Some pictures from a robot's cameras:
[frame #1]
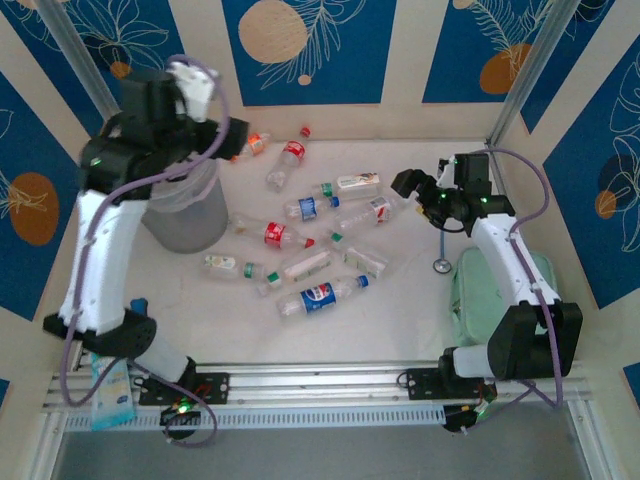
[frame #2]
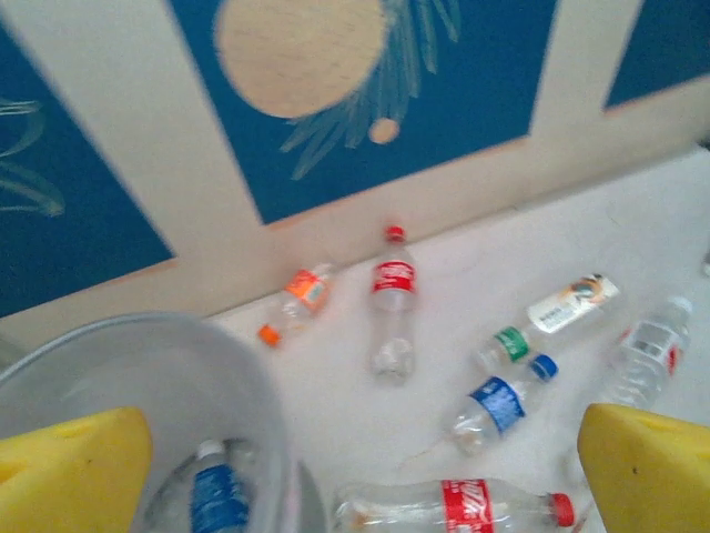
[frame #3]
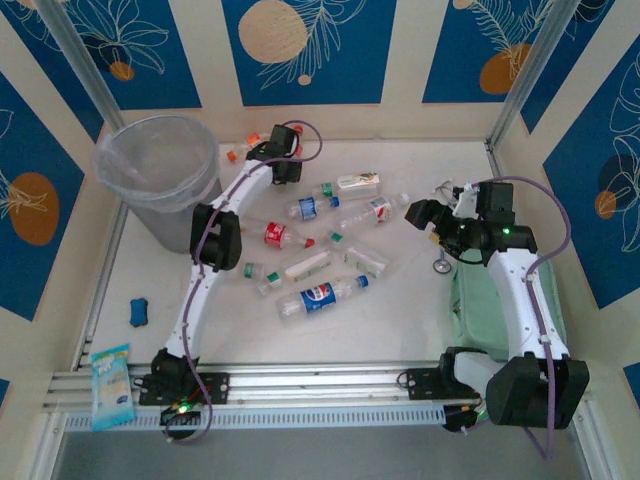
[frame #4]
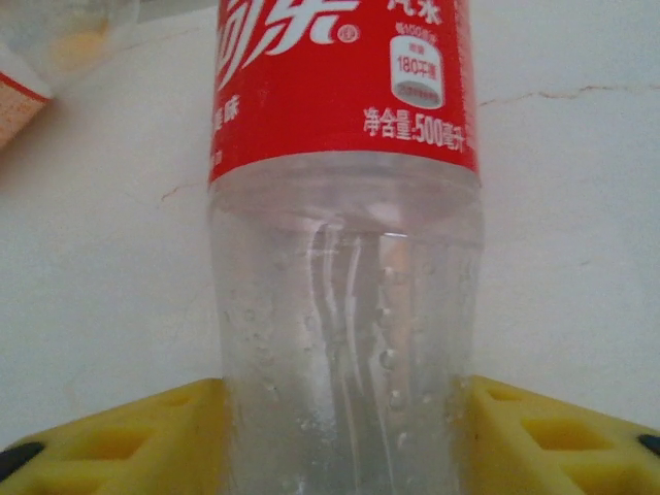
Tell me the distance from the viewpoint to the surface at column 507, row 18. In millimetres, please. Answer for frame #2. 499 mm from the camera.
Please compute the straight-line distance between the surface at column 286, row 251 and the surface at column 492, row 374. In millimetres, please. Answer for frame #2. About 337 mm, straight-line.
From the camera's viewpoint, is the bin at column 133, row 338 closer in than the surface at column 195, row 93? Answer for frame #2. yes
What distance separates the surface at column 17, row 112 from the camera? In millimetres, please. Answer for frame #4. It's roughly 116 mm from the lens.
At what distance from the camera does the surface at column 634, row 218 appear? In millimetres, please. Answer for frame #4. Looks like 120 mm.
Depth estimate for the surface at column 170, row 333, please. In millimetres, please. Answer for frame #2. It's about 360 mm away.
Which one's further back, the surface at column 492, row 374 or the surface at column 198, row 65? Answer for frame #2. The surface at column 492, row 374 sits farther back.
